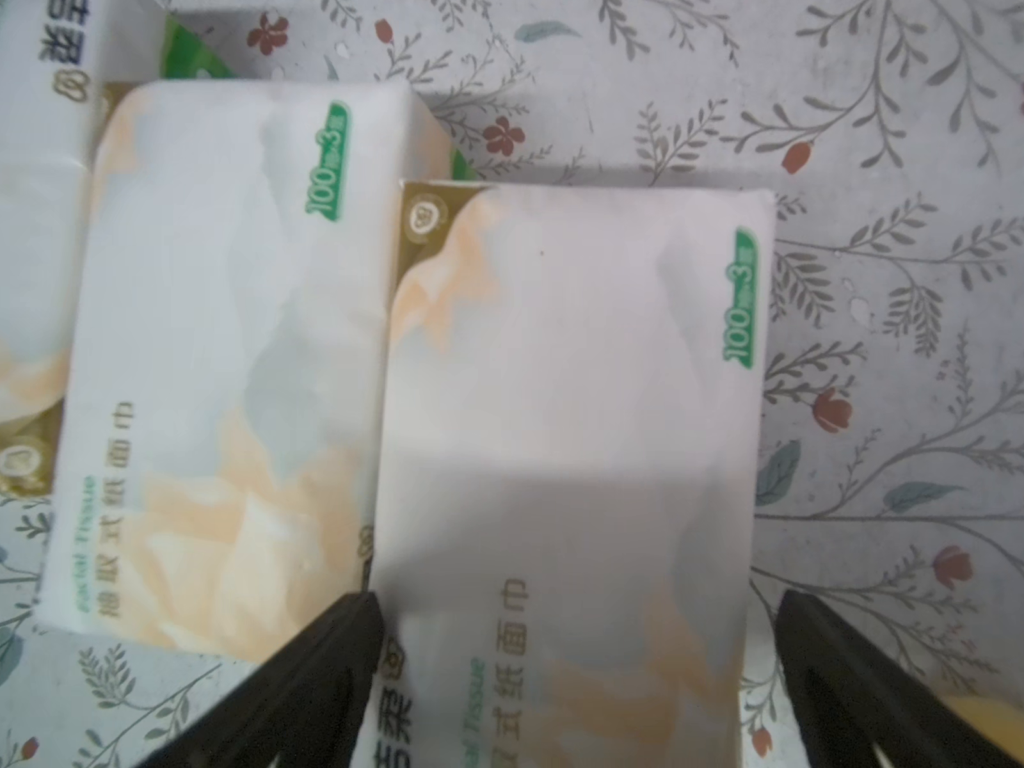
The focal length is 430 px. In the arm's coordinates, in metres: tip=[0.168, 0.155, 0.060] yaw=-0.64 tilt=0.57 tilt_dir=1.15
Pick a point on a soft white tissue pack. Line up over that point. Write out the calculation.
Soft white tissue pack: at (218, 454)
Spot straight below the gripper: (600, 553)
Gap right in the image: about -0.081 m
Gap up in the image: about 0.034 m
Image right, in the arm's axes = (cos(yaw), sin(yaw)) = (cos(-0.64), sin(-0.64)) = (0.802, -0.597)
Image up, in the arm's axes = (-sin(yaw), cos(yaw)) = (0.597, 0.802)
Move = gap right * image right + gap up * image up = -0.081 * (0.802, -0.597) + 0.034 * (0.597, 0.802) = (-0.045, 0.076) m
Target = tip + move = (0.168, 0.155) + (-0.045, 0.076) = (0.123, 0.231) m
Length of the move = sqrt((-0.045)^2 + 0.076^2) = 0.088 m
Already lined up (within 0.02 m)? 0.088 >= 0.02, so no
